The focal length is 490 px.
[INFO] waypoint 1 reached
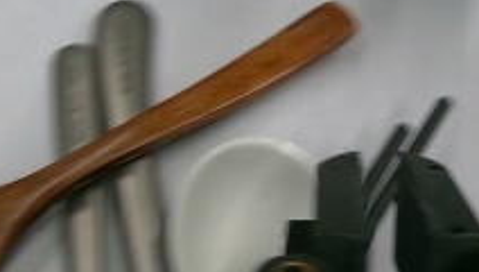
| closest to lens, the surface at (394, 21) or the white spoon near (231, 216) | The white spoon near (231, 216). |
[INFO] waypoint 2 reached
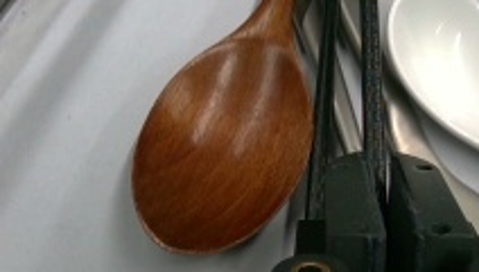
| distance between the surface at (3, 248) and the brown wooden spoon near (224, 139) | 0.059 m. |
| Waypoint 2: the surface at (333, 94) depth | 0.142 m. |
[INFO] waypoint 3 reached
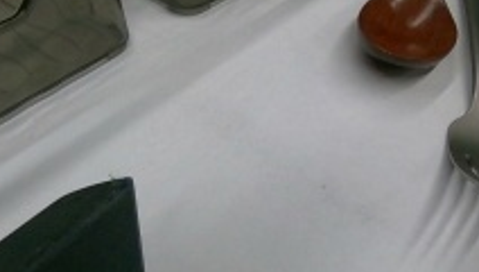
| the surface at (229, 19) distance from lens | 0.221 m. |
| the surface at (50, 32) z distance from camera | 0.178 m. |
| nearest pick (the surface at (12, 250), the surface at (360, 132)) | The surface at (12, 250). |
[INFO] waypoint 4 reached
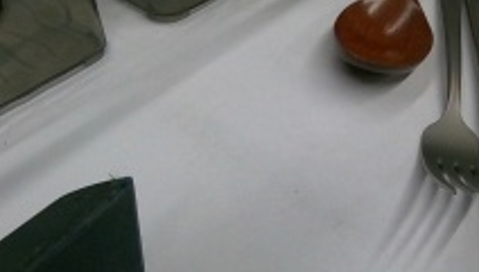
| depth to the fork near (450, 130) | 0.176 m. |
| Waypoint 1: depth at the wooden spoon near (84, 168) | 0.135 m. |
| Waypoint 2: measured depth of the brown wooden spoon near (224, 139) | 0.120 m. |
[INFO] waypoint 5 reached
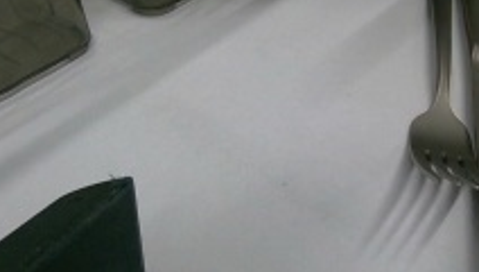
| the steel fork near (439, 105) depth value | 0.183 m. |
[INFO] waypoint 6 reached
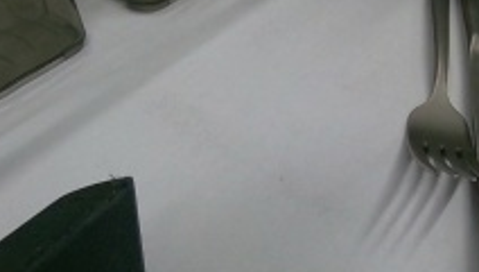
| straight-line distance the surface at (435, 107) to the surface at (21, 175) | 0.143 m. |
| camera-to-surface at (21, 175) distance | 0.167 m. |
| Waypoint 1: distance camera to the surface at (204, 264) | 0.125 m. |
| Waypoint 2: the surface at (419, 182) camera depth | 0.084 m. |
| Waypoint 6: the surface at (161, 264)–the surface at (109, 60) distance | 0.093 m. |
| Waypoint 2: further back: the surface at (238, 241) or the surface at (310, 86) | The surface at (310, 86). |
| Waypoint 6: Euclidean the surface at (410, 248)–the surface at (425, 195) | 0.021 m. |
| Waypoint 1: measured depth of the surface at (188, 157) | 0.150 m. |
